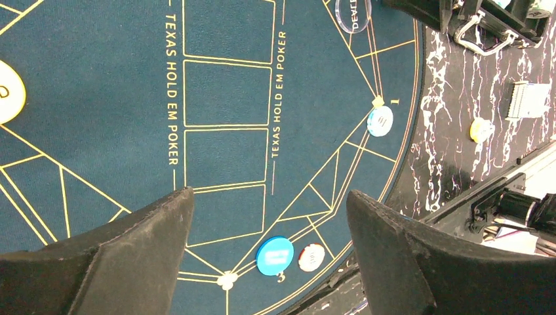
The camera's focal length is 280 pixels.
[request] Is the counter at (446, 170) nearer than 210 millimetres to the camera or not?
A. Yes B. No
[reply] B
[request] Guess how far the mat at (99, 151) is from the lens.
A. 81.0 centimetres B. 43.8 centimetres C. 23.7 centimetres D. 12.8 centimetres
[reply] C
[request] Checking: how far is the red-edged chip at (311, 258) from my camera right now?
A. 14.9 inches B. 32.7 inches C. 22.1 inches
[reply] A
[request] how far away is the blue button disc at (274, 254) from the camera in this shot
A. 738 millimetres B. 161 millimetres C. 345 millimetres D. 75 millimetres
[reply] C
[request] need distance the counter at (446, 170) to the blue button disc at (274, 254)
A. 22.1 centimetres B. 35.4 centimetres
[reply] B
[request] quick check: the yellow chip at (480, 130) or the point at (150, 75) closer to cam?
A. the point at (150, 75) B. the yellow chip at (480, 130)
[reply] A
